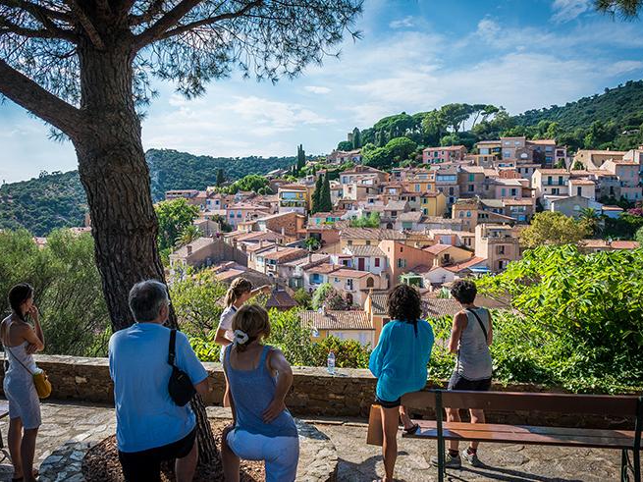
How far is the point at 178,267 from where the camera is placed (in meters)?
19.1

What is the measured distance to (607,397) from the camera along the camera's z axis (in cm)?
318

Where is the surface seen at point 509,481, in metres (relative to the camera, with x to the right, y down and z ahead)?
(1.35, 1.73, 3.58)

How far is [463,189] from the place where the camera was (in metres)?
67.8

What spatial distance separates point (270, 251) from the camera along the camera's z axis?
159 feet

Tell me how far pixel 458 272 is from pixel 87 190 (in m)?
40.1

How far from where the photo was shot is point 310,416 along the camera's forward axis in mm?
4968

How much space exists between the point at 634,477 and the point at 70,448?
3862mm

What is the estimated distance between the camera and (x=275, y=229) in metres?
60.5

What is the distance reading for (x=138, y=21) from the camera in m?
3.75

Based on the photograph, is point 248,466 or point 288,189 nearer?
point 248,466

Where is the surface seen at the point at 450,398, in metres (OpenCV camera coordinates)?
(0.86, 1.05, 3.32)

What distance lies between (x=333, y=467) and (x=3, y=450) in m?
2.95

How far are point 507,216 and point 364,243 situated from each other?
21130mm

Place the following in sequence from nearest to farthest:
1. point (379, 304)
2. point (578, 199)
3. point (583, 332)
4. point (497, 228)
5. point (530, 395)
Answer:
point (530, 395) < point (583, 332) < point (379, 304) < point (497, 228) < point (578, 199)

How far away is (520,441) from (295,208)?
213 ft

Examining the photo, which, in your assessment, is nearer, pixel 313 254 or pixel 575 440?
pixel 575 440

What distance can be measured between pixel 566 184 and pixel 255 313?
230 feet

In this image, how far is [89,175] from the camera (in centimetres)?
341

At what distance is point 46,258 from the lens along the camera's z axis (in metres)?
13.2

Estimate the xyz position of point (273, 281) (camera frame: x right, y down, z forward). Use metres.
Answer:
(-4.30, 3.60, 44.52)

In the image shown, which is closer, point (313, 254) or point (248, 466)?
point (248, 466)

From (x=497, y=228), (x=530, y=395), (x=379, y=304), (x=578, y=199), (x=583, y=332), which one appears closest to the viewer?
(x=530, y=395)
